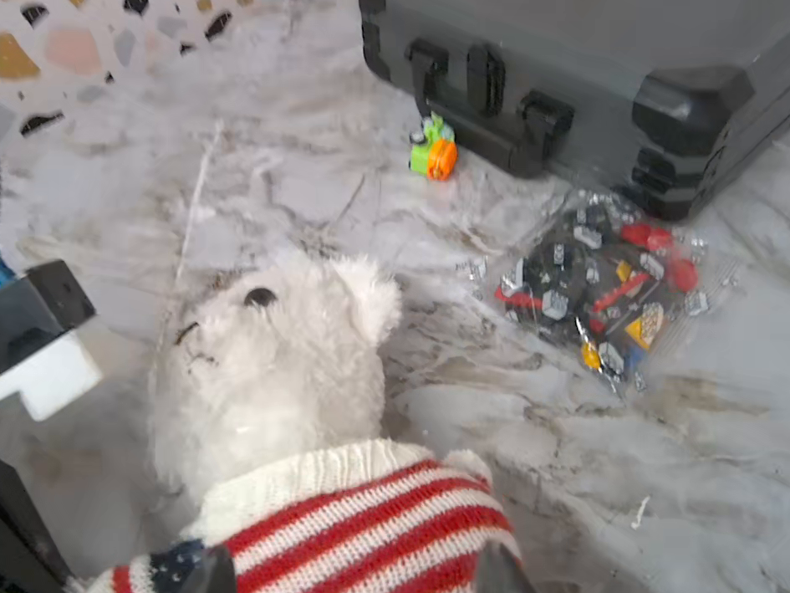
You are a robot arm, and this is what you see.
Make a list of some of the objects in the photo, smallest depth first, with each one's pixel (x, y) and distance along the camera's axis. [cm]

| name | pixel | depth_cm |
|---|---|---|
| plastic bag of parts | [613, 285] | 33.0 |
| orange and green toy | [434, 155] | 44.4 |

